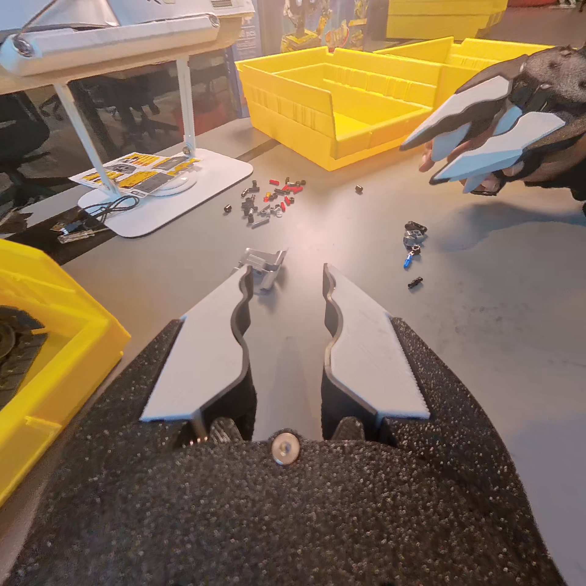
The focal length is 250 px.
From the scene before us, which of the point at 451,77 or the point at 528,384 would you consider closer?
the point at 528,384

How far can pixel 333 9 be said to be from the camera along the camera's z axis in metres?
0.495

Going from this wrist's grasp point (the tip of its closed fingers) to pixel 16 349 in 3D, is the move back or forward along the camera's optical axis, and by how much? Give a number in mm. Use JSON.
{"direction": "forward", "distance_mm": 46}

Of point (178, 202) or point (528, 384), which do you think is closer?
point (528, 384)

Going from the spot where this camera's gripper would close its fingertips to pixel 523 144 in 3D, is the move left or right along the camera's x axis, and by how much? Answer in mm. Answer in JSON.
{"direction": "right", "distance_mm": 178}

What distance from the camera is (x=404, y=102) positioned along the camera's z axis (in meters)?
0.423

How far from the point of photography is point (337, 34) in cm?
52.8

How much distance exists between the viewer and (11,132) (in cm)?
131.9

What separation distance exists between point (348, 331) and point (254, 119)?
1.851 feet

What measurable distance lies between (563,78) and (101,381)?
439 millimetres

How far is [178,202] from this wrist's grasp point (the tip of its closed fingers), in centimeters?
27.2

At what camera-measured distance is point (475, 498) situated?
4.8 cm

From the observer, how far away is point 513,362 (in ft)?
0.610

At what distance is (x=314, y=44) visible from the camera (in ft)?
1.713

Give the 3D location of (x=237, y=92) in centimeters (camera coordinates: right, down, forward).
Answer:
(-11.8, -42.9, 52.5)

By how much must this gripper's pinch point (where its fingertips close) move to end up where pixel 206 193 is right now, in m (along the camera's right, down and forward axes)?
(-0.125, -0.128, 0.201)

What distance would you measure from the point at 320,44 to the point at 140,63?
1.493 ft

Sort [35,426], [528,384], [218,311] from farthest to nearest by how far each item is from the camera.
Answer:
[528,384]
[35,426]
[218,311]

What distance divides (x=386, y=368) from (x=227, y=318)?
0.058m

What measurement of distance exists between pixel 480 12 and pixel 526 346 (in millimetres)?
965

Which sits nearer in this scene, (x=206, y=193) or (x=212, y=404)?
(x=212, y=404)

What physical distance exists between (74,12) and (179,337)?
0.306m

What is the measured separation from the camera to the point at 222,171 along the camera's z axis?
394mm

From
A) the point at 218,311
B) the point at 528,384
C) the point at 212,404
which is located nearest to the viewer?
the point at 212,404

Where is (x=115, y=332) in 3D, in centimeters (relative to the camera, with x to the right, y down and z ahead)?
(-12.2, 2.7, 16.9)

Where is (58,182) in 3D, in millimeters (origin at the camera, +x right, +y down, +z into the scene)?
(-1537, -726, 1613)

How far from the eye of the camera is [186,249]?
0.936 ft
